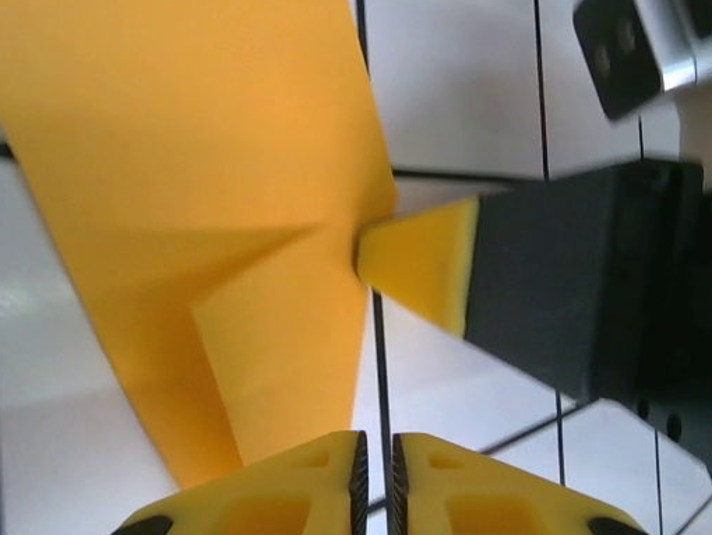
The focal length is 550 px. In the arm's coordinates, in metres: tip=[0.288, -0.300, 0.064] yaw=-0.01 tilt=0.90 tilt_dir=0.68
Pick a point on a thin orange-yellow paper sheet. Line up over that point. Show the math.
Thin orange-yellow paper sheet: at (169, 63)
Spot straight below the gripper: (224, 408)
Error right in the picture ~ -0.016 m
Error up in the picture ~ 0.081 m
Picture right, in the arm's axes = (cos(yaw), sin(yaw)) = (cos(-0.01), sin(-0.01)) = (1.000, -0.010)
Picture up, in the arm's axes = (-sin(yaw), cos(yaw)) = (0.010, 1.000)
Move = error right * picture right + error up * picture up = -0.016 * (1.000, -0.010) + 0.081 * (0.010, 1.000) = (-0.015, 0.081) m
Goal = tip + move = (0.288, -0.300) + (-0.015, 0.081) = (0.273, -0.219) m
Length of the move = sqrt((-0.015)**2 + 0.081**2) = 0.082 m
Lined up to begin with (within 0.02 m)? 0.082 >= 0.02, so no
